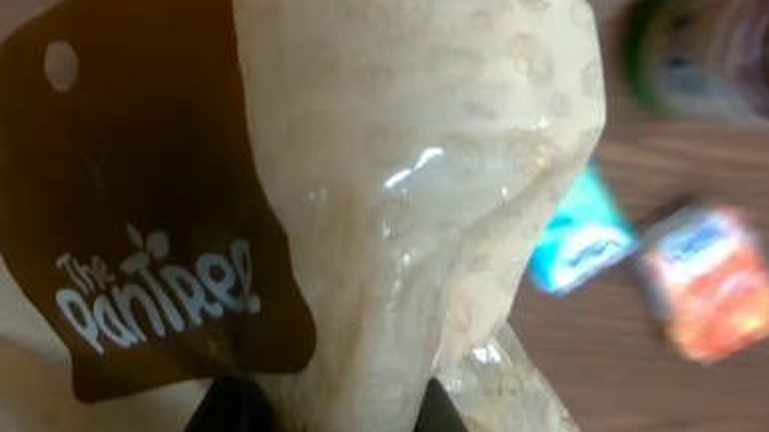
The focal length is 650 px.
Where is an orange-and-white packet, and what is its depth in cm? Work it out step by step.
Location: (720, 297)
Edges: (675, 212), (743, 347)
Size in pixels = sqrt((743 - 675)**2 + (347 - 212)**2) = 151 px
Physical size ~ 8.2 cm
Distance from the camera = focal length * physical size / size in pixels = 650 * 8.2 / 151 = 35.3 cm
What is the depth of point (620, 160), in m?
0.347
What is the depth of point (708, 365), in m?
0.376
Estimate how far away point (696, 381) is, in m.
0.377
